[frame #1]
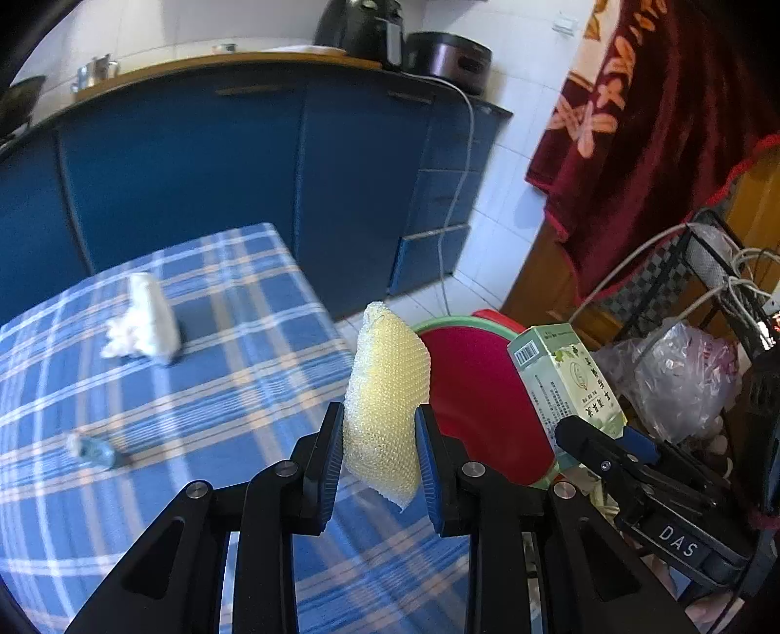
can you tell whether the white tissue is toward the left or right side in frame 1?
Left.
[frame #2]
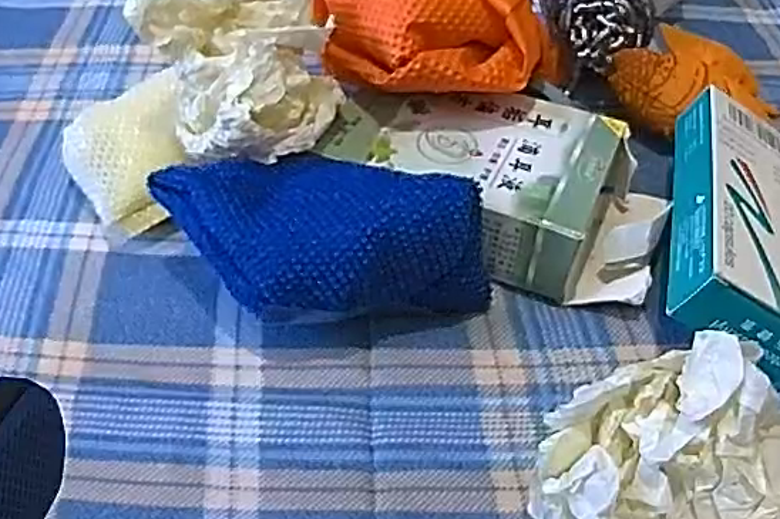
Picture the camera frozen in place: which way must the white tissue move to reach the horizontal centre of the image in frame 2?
Left.
